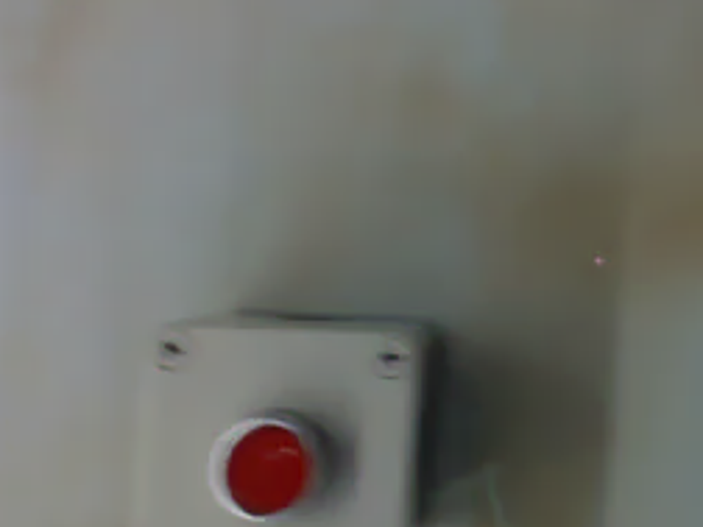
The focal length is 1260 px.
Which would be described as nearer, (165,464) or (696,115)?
(165,464)

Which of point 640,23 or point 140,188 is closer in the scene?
point 640,23

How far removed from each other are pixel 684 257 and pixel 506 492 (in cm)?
10.1

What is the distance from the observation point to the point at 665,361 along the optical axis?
41.9cm

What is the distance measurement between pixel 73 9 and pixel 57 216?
0.07m

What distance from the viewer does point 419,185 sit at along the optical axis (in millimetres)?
430

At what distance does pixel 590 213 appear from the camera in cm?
42.2

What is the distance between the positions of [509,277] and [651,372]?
0.06m

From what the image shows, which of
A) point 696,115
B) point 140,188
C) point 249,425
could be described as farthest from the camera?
point 140,188

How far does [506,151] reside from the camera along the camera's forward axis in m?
0.42

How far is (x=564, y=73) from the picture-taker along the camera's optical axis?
0.42 meters

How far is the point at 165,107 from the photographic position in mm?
442

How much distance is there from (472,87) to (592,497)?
0.15 metres

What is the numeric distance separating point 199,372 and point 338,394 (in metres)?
0.04

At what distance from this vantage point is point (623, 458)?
423mm

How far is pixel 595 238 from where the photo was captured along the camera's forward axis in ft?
1.38

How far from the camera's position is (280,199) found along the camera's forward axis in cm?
43.8

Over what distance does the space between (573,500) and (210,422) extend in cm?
13.8

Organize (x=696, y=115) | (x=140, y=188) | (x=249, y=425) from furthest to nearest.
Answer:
(x=140, y=188)
(x=696, y=115)
(x=249, y=425)

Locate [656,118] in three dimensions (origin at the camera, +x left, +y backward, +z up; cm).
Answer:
(-10.3, -41.7, 4.9)

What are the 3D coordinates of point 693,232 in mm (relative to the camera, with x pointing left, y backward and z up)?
(-115, -417, 11)

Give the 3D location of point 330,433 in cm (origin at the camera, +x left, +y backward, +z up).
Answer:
(0.6, -35.5, -4.8)

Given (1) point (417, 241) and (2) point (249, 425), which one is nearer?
(2) point (249, 425)
